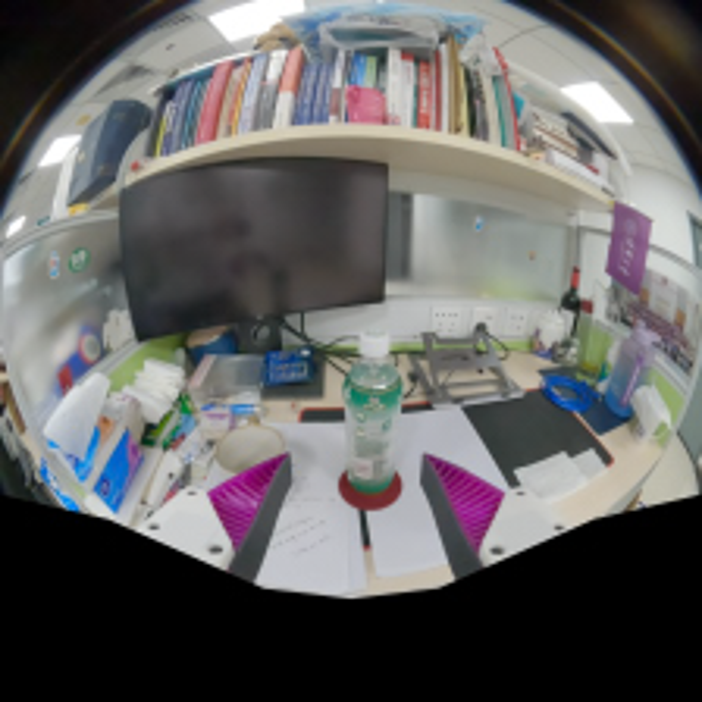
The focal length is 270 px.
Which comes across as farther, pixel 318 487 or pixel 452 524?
pixel 318 487

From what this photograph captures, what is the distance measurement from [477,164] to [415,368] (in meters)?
0.481

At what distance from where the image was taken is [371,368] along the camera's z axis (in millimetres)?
262

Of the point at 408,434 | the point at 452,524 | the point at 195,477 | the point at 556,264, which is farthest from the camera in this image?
the point at 556,264

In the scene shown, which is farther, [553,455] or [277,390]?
[277,390]

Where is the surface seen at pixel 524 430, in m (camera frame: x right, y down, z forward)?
(0.322, 0.150, 0.419)

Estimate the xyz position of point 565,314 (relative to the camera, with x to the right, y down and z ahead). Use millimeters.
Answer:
(632, -104, 619)

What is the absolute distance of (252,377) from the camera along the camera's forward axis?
511mm

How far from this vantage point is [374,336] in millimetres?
254

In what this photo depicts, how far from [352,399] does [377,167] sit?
18.94 inches

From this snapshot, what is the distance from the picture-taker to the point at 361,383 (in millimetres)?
260

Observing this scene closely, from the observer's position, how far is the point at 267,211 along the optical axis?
448 millimetres

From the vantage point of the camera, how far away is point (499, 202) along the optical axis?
0.578 m

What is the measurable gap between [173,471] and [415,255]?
69.1cm

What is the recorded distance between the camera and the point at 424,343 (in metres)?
0.627

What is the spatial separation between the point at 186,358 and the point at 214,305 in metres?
0.194

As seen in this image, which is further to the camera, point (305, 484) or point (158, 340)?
point (158, 340)

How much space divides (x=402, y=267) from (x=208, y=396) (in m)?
0.539

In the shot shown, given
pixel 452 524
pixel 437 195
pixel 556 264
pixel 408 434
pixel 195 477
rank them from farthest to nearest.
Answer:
pixel 556 264 > pixel 437 195 > pixel 408 434 > pixel 195 477 > pixel 452 524

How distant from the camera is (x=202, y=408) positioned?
1.528 feet

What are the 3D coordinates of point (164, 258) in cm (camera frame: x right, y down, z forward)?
(-34.9, -17.1, 40.2)

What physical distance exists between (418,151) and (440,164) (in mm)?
99

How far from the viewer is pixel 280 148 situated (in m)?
0.356
